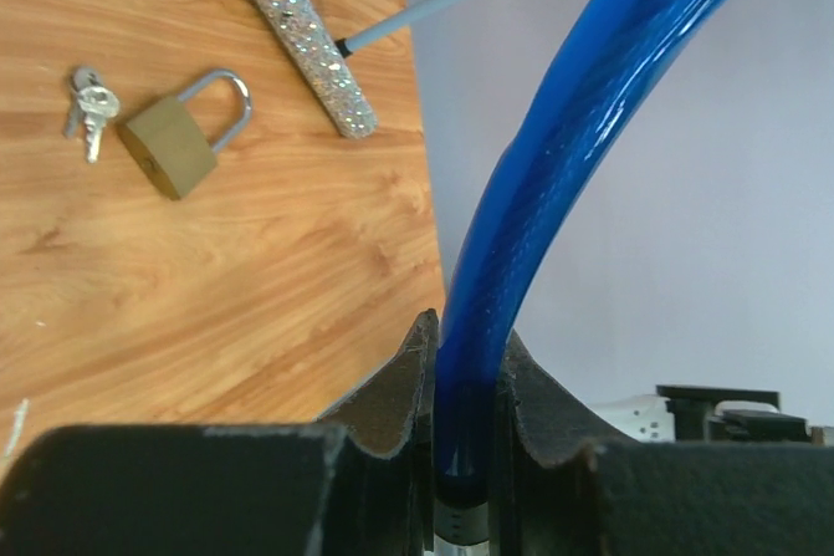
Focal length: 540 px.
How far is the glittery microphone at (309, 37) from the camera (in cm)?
46.8
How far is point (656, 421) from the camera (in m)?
0.52
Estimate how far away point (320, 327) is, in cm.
51.5
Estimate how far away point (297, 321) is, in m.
0.48
